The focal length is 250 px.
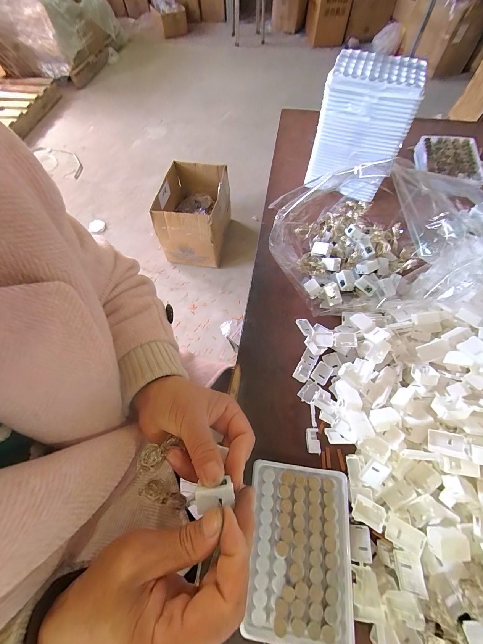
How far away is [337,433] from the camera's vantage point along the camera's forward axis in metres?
0.27

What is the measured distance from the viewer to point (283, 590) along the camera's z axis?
218mm

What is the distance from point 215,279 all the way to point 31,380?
1126mm

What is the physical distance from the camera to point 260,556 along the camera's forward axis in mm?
231

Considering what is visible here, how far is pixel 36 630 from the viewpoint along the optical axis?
15.0 cm

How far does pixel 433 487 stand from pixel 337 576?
118 mm

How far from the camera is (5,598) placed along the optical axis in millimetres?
144

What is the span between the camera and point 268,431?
29.6 cm

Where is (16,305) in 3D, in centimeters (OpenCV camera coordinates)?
(-15.0, -1.1, 16.6)

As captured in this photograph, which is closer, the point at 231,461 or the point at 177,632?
the point at 177,632

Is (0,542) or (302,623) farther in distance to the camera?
(302,623)

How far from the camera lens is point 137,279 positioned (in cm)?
33.6

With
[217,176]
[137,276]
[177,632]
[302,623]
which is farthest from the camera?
[217,176]

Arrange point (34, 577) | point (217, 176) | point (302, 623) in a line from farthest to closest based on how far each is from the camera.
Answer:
1. point (217, 176)
2. point (302, 623)
3. point (34, 577)

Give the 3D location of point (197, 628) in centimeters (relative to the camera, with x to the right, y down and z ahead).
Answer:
(-2.2, 15.2, 12.3)

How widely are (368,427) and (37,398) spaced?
0.28m

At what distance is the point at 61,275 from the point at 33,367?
71mm

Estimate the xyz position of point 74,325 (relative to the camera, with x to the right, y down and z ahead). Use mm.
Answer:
(-132, 3, 197)

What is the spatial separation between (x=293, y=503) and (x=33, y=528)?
0.683 feet

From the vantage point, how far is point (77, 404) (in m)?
0.20

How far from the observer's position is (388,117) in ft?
1.16

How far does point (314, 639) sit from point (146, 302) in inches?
14.02

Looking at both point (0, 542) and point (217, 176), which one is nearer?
point (0, 542)
